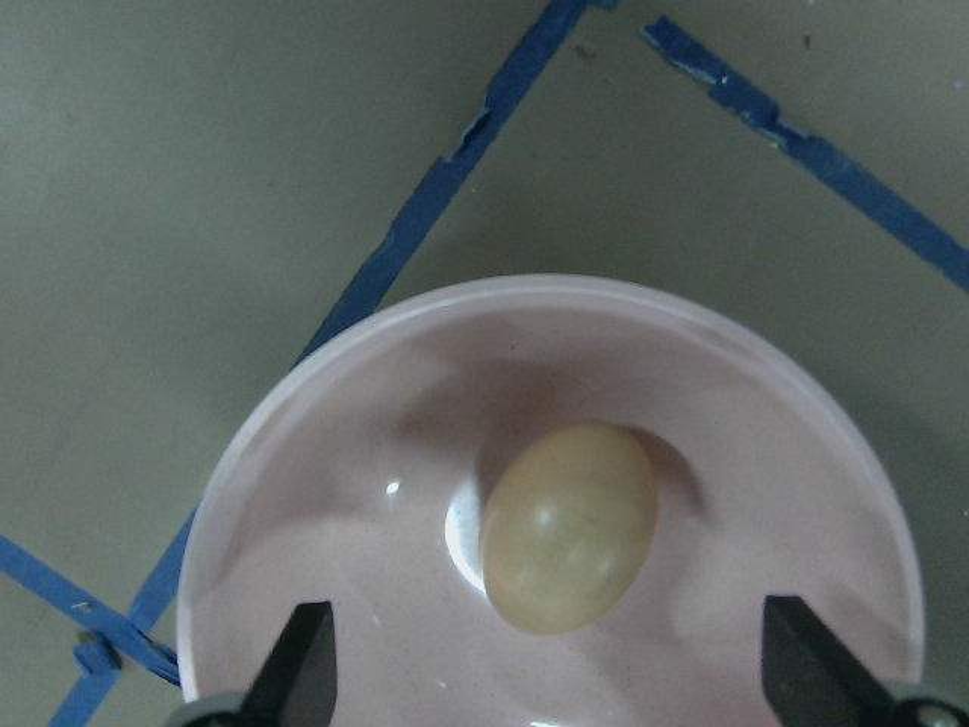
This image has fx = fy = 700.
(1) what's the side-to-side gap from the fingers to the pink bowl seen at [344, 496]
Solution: 2.0 in left.
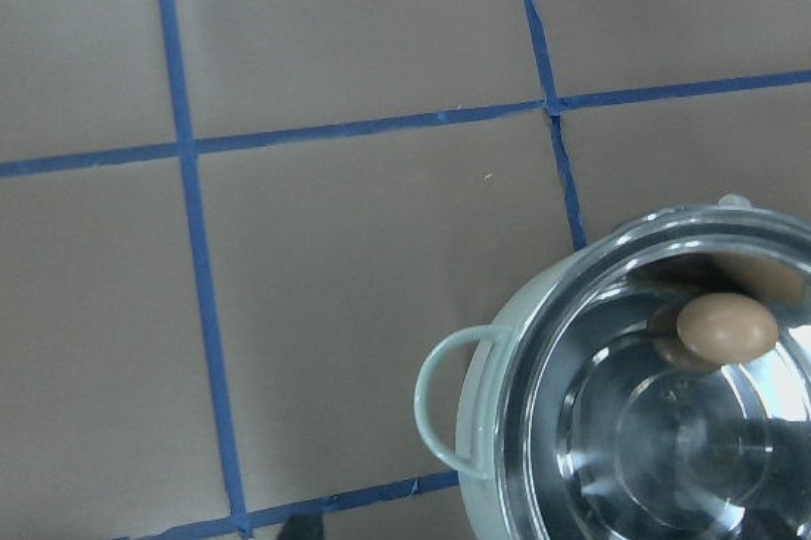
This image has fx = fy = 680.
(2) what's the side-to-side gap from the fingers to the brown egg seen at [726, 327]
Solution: 5.3 in right.
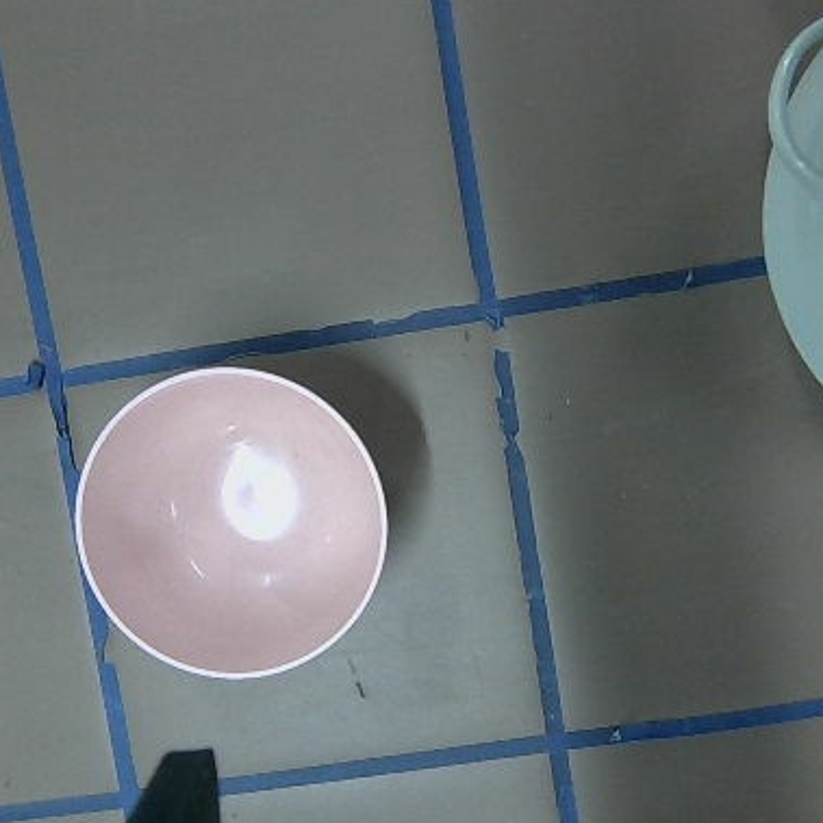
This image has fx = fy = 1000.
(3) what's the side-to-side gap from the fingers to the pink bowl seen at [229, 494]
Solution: 4.9 in left.
